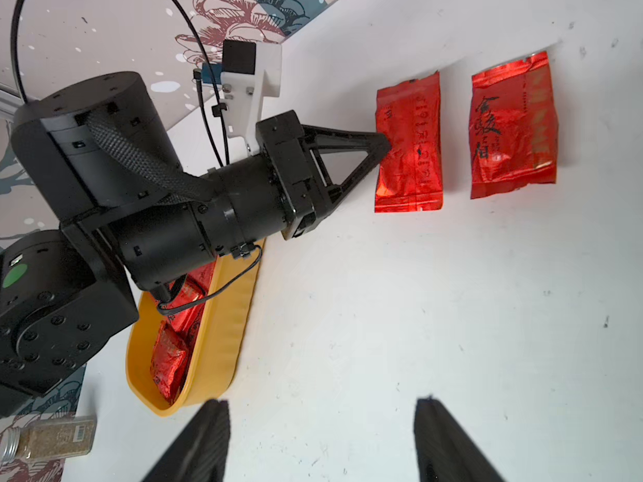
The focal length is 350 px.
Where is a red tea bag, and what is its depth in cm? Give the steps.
Location: (511, 120)
Endpoints: (510, 62), (515, 189)
Size in the image = sqrt((515 - 510)^2 + (189 - 62)^2) = 127 px
Physical size ≈ 9.9 cm
Depth = focal length * physical size / size in the image = 350 * 9.9 / 127 = 27.3 cm
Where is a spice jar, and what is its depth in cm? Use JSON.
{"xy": [52, 439], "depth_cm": 54.7}
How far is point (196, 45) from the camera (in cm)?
61.2
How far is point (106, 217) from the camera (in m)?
0.196
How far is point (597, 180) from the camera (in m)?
0.225
